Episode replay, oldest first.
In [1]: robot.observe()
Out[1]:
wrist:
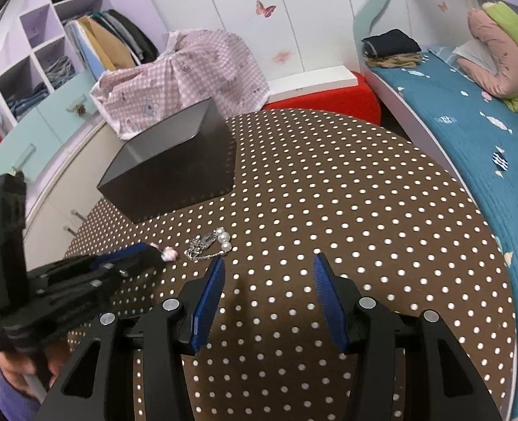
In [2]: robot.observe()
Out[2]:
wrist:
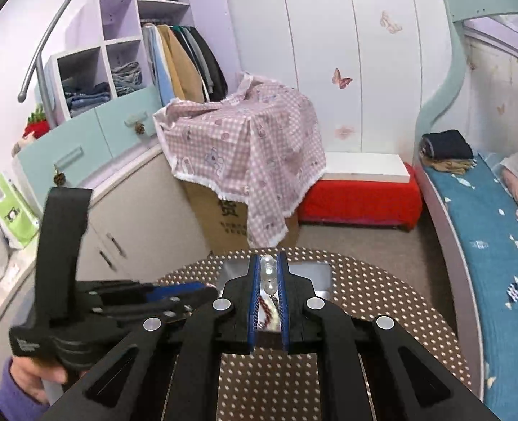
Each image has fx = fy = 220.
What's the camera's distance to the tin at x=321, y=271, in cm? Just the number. 26.7
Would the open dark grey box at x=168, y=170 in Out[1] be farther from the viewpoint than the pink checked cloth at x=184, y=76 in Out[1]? no
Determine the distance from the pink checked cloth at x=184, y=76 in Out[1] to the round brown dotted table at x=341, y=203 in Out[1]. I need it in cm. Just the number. 76.1
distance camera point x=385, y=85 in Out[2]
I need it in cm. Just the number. 104.2
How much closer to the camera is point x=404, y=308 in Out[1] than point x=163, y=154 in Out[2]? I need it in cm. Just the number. 82.4
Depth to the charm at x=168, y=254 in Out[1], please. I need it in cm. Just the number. 18.5
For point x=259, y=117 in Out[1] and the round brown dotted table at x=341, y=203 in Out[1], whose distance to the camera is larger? point x=259, y=117 in Out[1]
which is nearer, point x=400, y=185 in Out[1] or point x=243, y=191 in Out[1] point x=400, y=185 in Out[1]
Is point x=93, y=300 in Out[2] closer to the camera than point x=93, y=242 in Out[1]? yes
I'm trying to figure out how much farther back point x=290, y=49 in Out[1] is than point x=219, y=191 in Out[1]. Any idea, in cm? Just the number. 92.8
